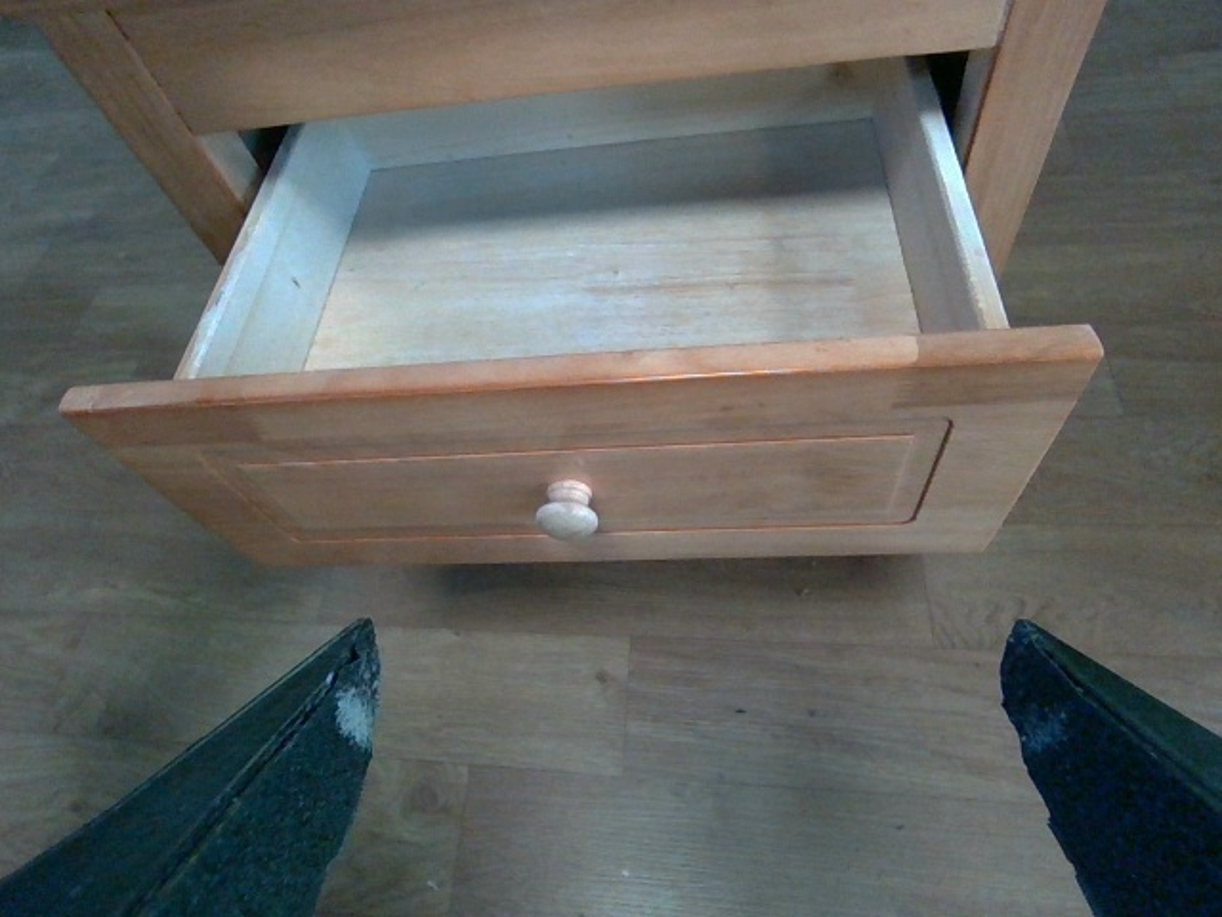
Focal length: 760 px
[request] If I'm looking through this camera, how far away is the round knob?
[reply] Looks like 301mm.
[request] The round knob — how wide is it in reality?
[reply] The round knob: about 20mm.
[request] How far does the drawer @ x=707, y=300 lie from the point of view of this shot?
[reply] About 406mm from the camera.
